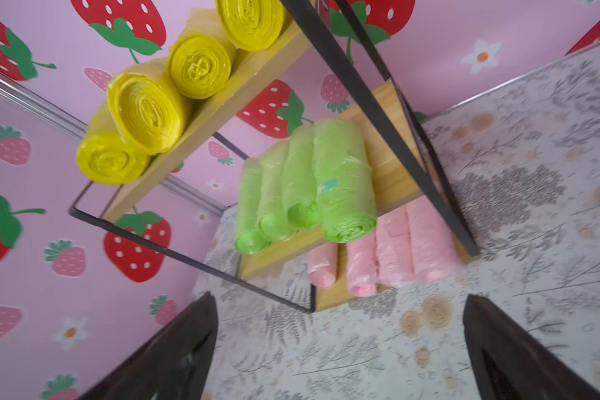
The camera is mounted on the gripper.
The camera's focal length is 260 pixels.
Q1. gripper aperture needed for the green roll @ <346, 200>?
A1. 5.7 cm

Q2. Measure longest side of the green roll @ <346, 200>.
A2. 13.9 cm

Q3. Between the outermost pink roll @ <322, 257> and the green roll @ <346, 200>, what's the distance?
A3. 22.3 cm

